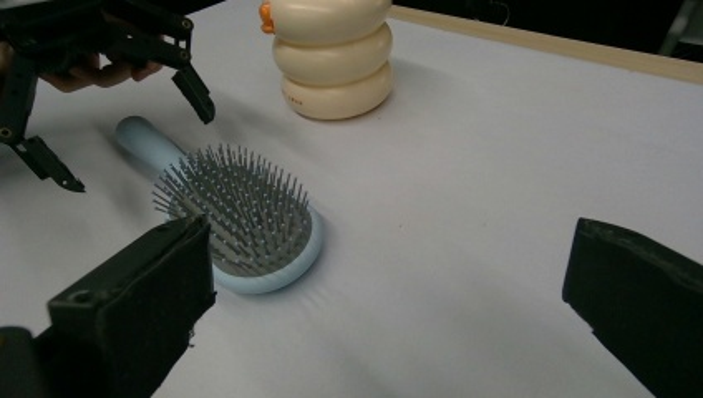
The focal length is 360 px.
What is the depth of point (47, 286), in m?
0.223
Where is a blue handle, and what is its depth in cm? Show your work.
Location: (143, 140)
Edge pixels: (136, 156), (157, 131)
Size in the image = √((157 - 136)² + (156 - 131)²) = 33 px
Actual size ≈ 2.4 cm
Distance from the camera = focal length · actual size / size in the image = 360 · 2.4 / 33 = 26.2 cm
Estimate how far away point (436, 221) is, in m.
0.225
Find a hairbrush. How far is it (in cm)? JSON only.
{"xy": [221, 183], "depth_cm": 21.8}
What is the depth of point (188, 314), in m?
0.073
